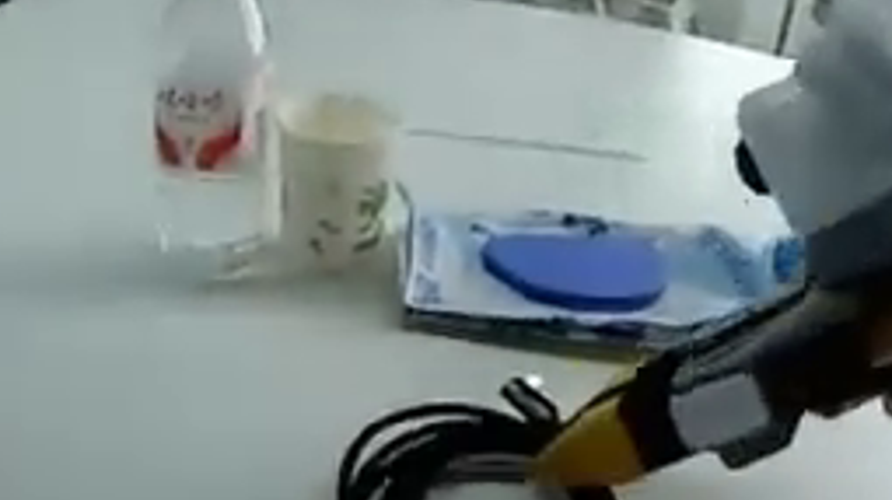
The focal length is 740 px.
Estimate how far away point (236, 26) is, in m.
0.310
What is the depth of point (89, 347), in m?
0.322
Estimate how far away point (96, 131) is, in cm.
52.7
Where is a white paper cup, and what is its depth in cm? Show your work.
Location: (337, 138)
Opposite edges: (335, 96), (335, 267)
Apparent size = 267 - 96 = 171 px
True size ≈ 9.3 cm
Depth = focal length · true size / apparent size = 740 · 9.3 / 171 = 40.2 cm
